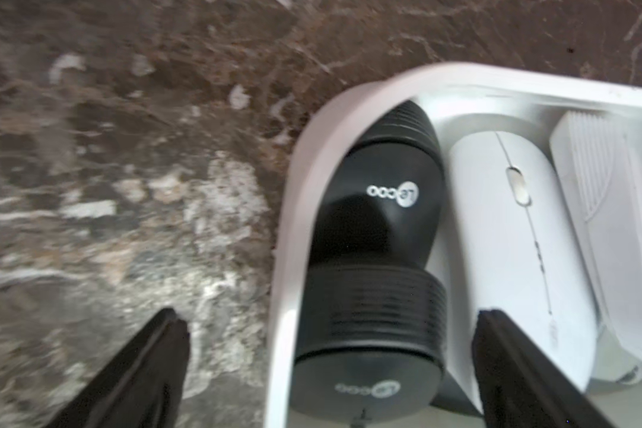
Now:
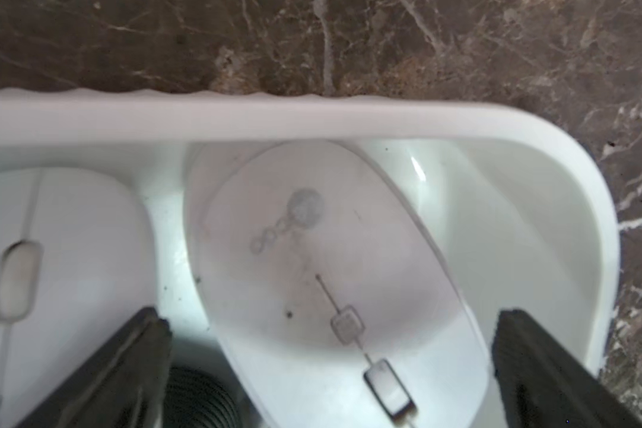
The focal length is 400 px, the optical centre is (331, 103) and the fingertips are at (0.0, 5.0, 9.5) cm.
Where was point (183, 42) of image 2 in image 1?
[571, 52]
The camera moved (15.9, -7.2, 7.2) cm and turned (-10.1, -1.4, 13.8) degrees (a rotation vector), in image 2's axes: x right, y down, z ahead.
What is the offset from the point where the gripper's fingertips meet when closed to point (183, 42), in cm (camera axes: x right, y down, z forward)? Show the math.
Same point in image 1: (571, 52)
Lens distortion: small
Without the rotation = (571, 52) rotated by (10.1, 1.4, -13.8) degrees = (568, -85)
Shift in x = 568 - 183 = 385 px
Pixels from centre = 568 - 331 = 237 px
Depth = (focal length * move right - pixels from centre * move ahead) / shift = (400 * 15.9 - 237 * 7.2) / 385 = (6360 - 1706.4) / 385 = 4653.6 / 385 = 12.1 cm
Right of the camera = (x - centre x) * depth / focal length = (183 - 331) * 12.1 / 400 = -4.5 cm
Down from the camera = (y - centre y) * depth / focal length = (42 - 103) * 12.1 / 400 = -1.8 cm
Offset = (right, down, depth) - fingertips = (-4.5, -1.8, 12.1) - (0.0, 5.0, 9.5) = (-4.5, -6.8, 2.6) cm
If I closed now, would that point be between the fingertips? no
